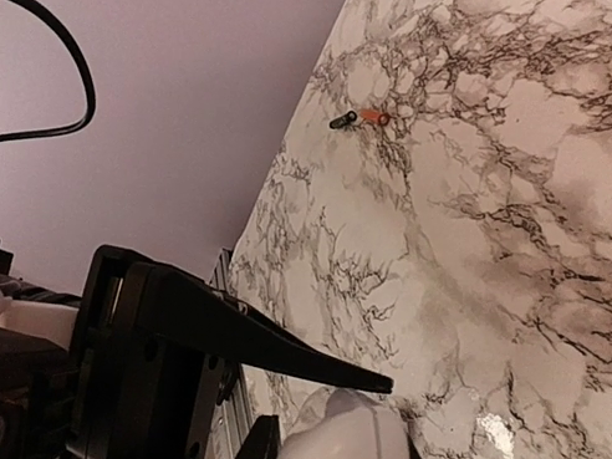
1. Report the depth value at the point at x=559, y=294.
About 16.3 centimeters
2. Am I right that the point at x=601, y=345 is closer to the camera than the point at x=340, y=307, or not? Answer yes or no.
Yes
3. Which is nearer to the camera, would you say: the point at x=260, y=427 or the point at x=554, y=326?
The point at x=260, y=427
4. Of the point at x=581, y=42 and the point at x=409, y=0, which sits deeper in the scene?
The point at x=409, y=0
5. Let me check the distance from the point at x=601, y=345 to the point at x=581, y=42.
About 15.1 centimeters
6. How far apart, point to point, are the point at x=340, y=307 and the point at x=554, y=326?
About 19.4 centimeters
